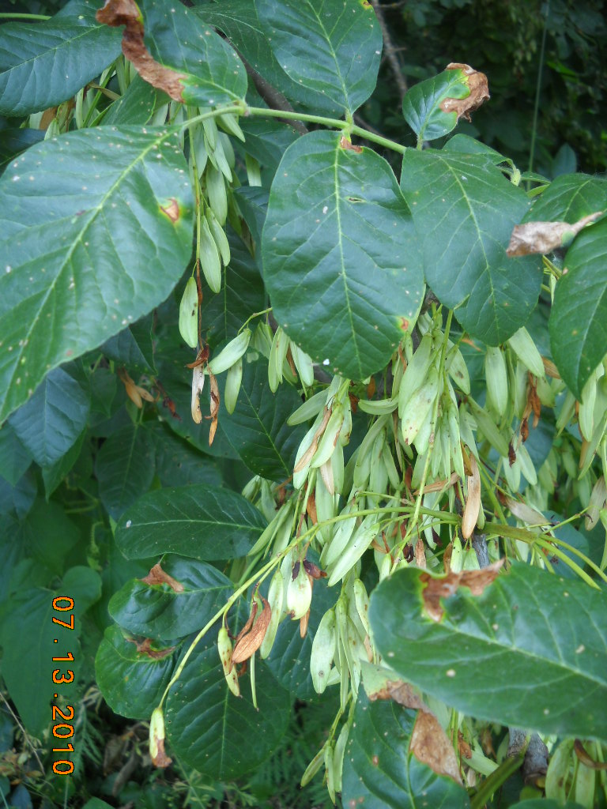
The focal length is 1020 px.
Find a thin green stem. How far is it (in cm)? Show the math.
Pixel: (431, 443)
Opposite edges: (404, 545), (450, 309)
Size in the image = sqrt((450 - 404)^2 + (545 - 309)^2) = 240 px
Real size: about 7.9 cm
Distance from the camera = focal length * real size / size in the image = 1020 * 7.9 / 240 = 33.6 cm
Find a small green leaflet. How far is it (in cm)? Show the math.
Pixel: (341, 255)
Opposite edges: (319, 131), (361, 376)
Size in the image = sqrt((361 - 319)^2 + (376 - 131)^2) = 249 px
Real size: about 7.8 cm
Distance from the camera = focal length * real size / size in the image = 1020 * 7.8 / 249 = 32.0 cm
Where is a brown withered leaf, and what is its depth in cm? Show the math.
Pixel: (423, 730)
Opposite edges: (390, 680), (460, 783)
Size in the image = sqrt((460 - 390)^2 + (783 - 680)^2) = 125 px
Real size: about 3.8 cm
Distance from the camera = focal length * real size / size in the image = 1020 * 3.8 / 125 = 31.0 cm
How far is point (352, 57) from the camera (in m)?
0.354
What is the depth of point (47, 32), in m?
0.403
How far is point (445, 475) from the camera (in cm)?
36.2
